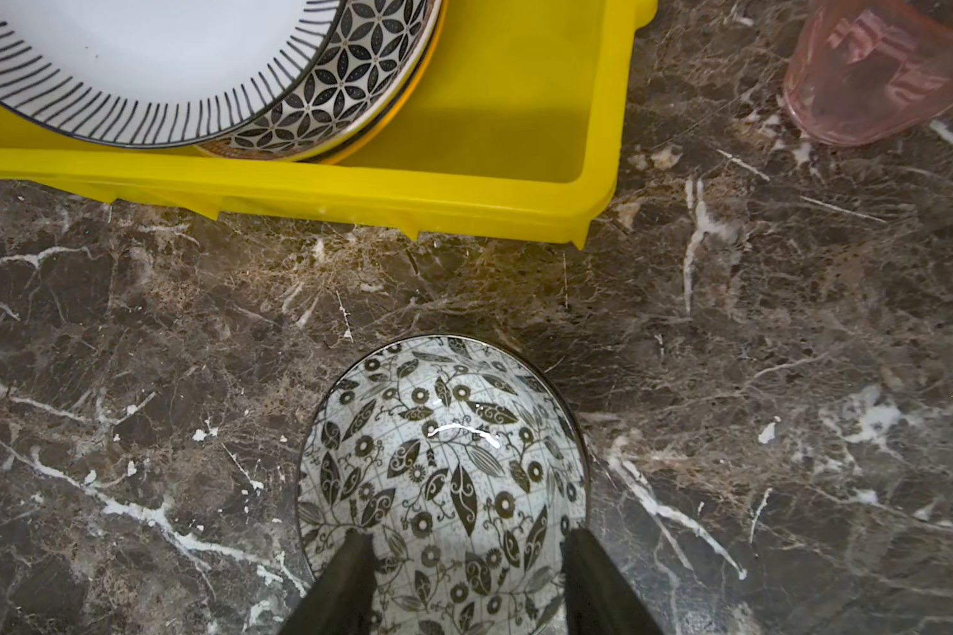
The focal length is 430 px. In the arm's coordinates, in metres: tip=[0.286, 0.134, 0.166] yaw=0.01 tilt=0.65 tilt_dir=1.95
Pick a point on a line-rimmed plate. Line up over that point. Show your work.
Line-rimmed plate: at (137, 40)
Spot straight below the gripper: (525, 458)
Gap right in the picture ≈ -0.173 m
Gap up in the picture ≈ 0.183 m
Picture right, in the arm's axes = (cos(yaw), sin(yaw)) = (cos(0.01), sin(0.01)) = (1.000, 0.010)
Picture up, in the arm's axes = (-sin(yaw), cos(yaw)) = (-0.010, 1.000)
Move = gap right × picture right + gap up × picture up = -0.173 × (1.000, 0.010) + 0.183 × (-0.010, 1.000) = (-0.175, 0.181) m
Target = tip + move = (0.286, 0.134) + (-0.175, 0.181) = (0.111, 0.315) m
Length of the move = √((-0.175)² + 0.181²) = 0.252 m
Already lined up (within 0.02 m)? 0.252 ≥ 0.02, so no
